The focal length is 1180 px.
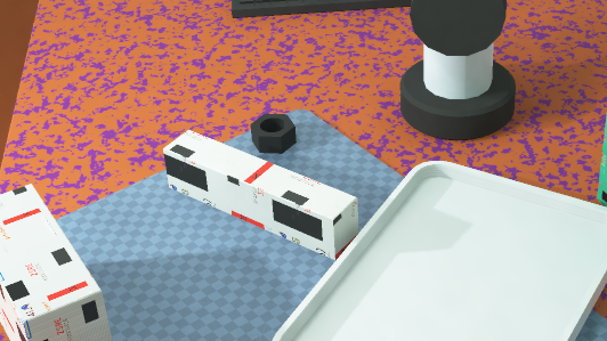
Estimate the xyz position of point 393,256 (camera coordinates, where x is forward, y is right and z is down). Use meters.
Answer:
(1.011, 0.077, 0.074)

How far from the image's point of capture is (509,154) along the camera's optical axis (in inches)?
44.41

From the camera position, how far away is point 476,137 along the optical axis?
45.11 inches

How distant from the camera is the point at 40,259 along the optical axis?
895mm

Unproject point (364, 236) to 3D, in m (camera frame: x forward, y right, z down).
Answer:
(1.013, 0.053, 0.057)

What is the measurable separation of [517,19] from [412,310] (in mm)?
496

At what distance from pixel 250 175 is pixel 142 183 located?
132 mm

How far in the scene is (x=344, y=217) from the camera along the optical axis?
3.286 feet

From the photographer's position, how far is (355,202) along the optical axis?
3.312 feet

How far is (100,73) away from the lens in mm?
1289

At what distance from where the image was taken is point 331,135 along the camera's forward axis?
1166 mm

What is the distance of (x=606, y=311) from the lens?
3.117 ft

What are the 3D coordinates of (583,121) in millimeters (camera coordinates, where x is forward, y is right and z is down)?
(1165, 278, -49)

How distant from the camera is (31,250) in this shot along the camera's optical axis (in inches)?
35.59
